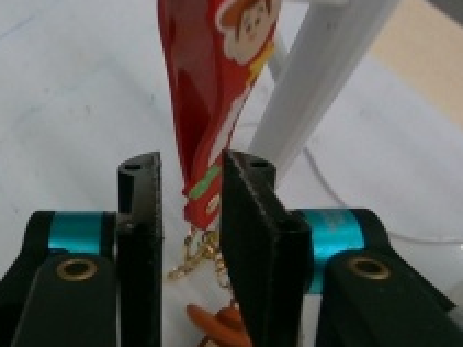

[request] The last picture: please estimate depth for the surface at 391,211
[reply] 247 mm
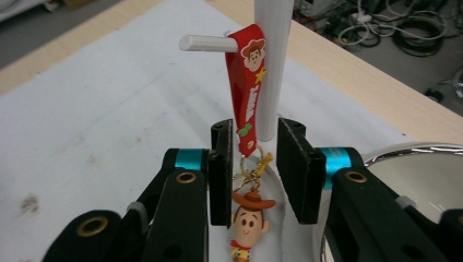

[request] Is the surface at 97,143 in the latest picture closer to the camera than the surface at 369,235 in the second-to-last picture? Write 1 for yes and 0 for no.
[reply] 0
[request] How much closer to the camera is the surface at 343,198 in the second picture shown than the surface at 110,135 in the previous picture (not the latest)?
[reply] 176 mm
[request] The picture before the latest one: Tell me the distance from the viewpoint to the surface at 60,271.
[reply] 65 mm
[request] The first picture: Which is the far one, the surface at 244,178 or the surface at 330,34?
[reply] The surface at 330,34
